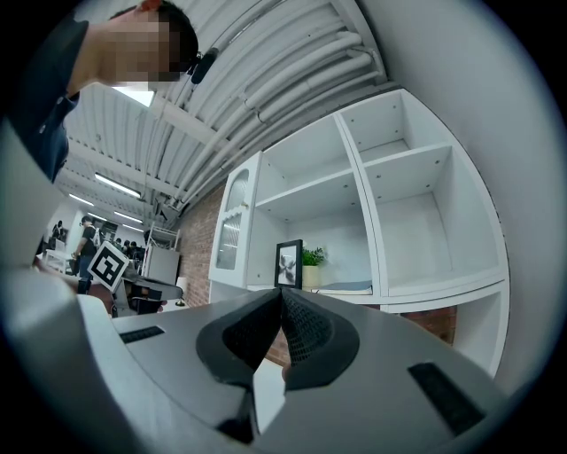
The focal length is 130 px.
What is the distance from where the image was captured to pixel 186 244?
2.07 meters

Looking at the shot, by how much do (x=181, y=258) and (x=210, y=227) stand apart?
1.27m

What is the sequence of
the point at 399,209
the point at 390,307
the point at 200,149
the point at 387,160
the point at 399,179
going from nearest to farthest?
the point at 390,307 → the point at 387,160 → the point at 399,179 → the point at 399,209 → the point at 200,149

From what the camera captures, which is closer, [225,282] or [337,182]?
[337,182]

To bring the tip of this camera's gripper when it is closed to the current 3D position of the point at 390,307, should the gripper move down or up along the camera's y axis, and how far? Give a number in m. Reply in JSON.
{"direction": "down", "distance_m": 0.104}

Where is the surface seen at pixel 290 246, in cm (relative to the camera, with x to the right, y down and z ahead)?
(2.3, 7.3, 43.5)

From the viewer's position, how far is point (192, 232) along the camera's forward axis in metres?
2.00

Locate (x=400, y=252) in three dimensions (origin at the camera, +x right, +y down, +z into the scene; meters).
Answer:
(0.408, 0.096, 0.376)

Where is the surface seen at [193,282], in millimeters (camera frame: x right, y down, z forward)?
(-1165, 750, 1478)

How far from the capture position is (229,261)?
1.756 feet

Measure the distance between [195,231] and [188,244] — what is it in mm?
327

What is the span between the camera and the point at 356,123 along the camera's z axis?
0.44 meters

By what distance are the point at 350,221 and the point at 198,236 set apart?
198.3 cm

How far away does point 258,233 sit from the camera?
1.763 feet

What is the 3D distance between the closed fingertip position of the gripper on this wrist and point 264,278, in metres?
0.44

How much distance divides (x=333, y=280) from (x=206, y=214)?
1.88 m

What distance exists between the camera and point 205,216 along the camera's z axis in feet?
5.94

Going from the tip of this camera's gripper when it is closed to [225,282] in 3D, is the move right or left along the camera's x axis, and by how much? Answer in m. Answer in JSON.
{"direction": "left", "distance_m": 0.229}

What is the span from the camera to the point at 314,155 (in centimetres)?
63.9

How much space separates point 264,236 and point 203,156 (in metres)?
1.45

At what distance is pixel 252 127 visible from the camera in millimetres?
1041

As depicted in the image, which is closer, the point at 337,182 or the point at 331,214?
the point at 337,182

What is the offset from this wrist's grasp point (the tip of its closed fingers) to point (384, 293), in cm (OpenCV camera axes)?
(20.4, 8.1, 9.9)

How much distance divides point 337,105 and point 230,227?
4.129ft

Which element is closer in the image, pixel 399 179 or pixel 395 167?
pixel 395 167

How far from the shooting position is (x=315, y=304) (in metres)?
0.08

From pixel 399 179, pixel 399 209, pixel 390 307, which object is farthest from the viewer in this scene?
pixel 399 209
